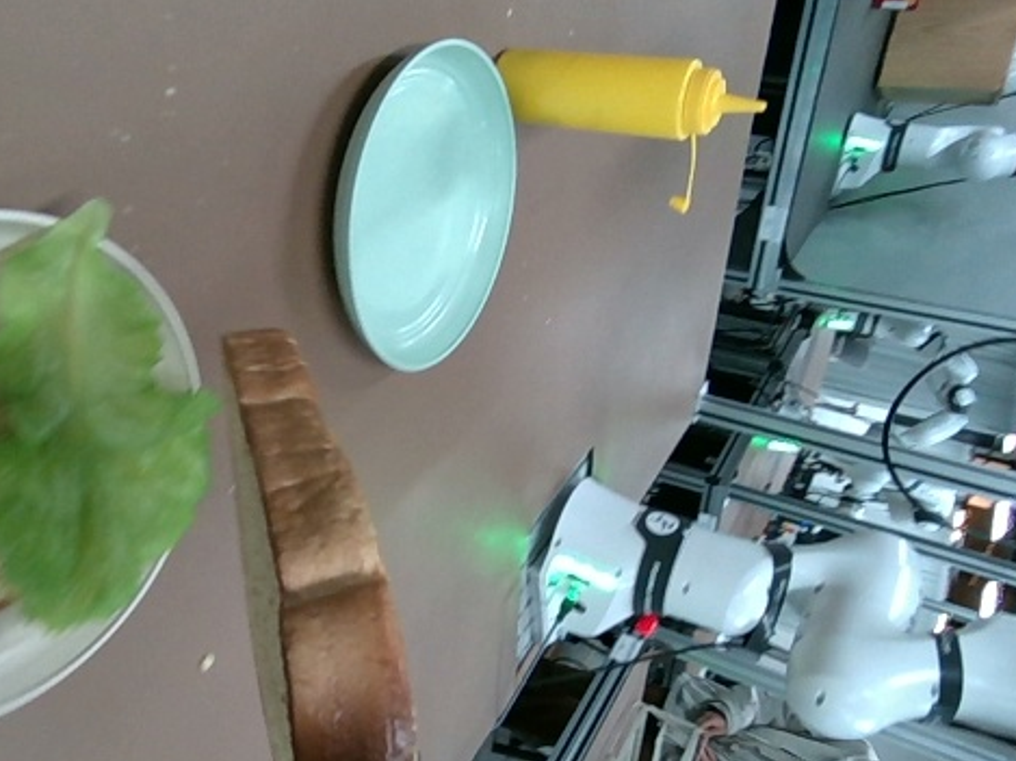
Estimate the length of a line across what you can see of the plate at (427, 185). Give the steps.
Actual span ≈ 19.4 cm
Edges: (391, 365), (456, 40)
Span in pixels = sqrt((456 - 391)^2 + (365 - 40)^2) = 331 px
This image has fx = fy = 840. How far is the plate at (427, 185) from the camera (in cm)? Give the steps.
Depth = focal length * actual span / span in pixels = 840 * 19.4 / 331 = 49.2 cm
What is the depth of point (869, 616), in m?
0.860
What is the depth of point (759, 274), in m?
2.062
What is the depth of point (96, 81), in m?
0.326
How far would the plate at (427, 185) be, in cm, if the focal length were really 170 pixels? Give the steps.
Depth = focal length * actual span / span in pixels = 170 * 19.4 / 331 = 10.0 cm
